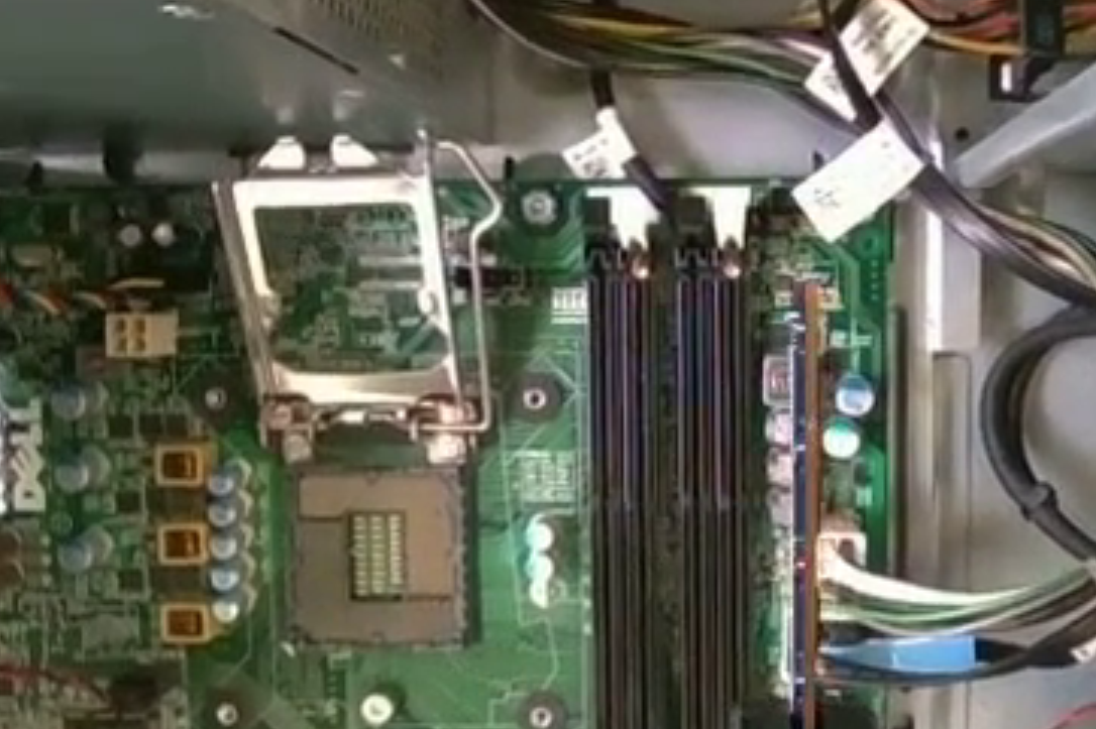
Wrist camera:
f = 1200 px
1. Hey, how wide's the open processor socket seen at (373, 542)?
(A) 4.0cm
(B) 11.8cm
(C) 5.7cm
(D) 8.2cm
(A)
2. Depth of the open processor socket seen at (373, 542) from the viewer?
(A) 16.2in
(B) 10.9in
(B)
